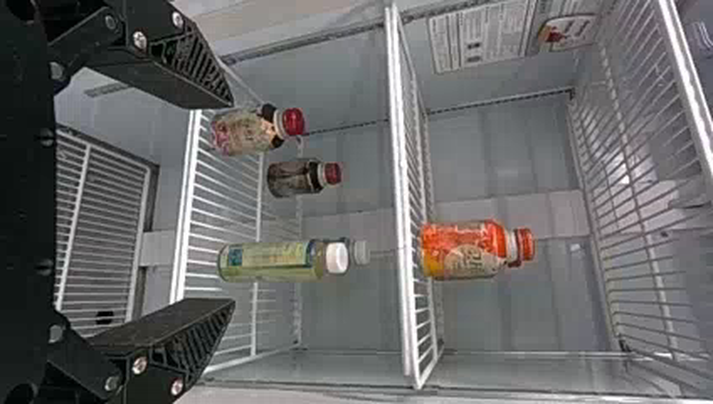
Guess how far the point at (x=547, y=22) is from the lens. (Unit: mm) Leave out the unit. 512
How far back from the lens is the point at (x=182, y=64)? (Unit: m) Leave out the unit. 0.136
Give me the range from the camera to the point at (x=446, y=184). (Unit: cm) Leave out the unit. 75.0
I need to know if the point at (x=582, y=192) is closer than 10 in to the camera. nope
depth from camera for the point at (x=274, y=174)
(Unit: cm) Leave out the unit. 65.2
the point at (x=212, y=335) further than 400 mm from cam nope
